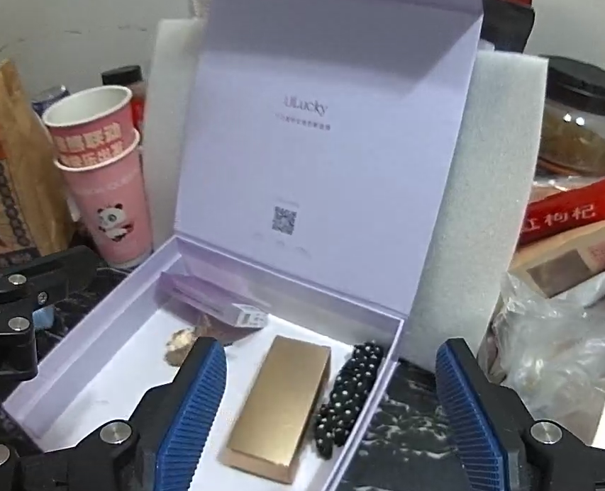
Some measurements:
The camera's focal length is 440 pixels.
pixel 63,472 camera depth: 6.8 cm
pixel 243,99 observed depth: 33.2 cm
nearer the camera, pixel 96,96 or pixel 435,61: Pixel 435,61
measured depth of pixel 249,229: 35.5 cm
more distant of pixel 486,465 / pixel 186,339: Pixel 186,339
